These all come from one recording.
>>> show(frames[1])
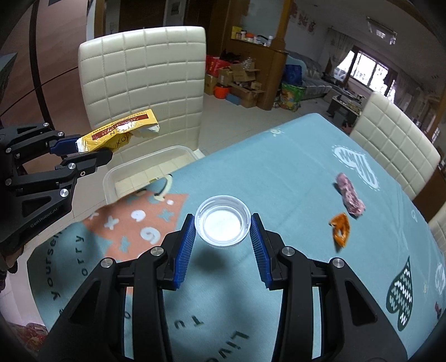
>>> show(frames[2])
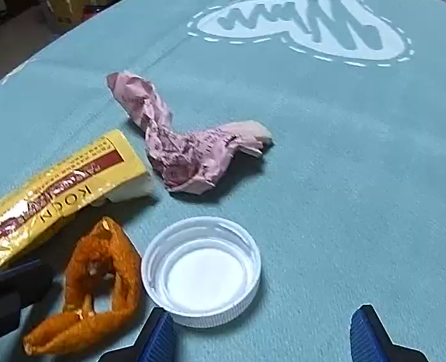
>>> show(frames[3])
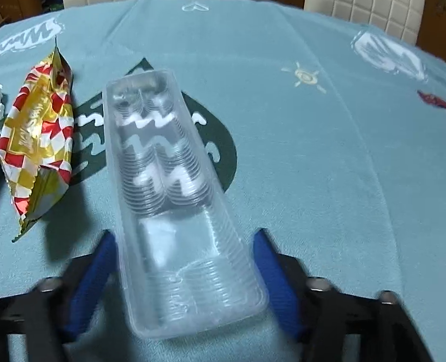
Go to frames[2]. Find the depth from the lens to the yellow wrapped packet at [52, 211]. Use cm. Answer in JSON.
{"estimate_cm": 13.9}

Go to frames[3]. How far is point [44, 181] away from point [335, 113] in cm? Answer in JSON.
{"estimate_cm": 21.6}

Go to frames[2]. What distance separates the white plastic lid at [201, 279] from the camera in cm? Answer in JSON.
{"estimate_cm": 13.2}

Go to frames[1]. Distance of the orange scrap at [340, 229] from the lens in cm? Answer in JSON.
{"estimate_cm": 20.3}

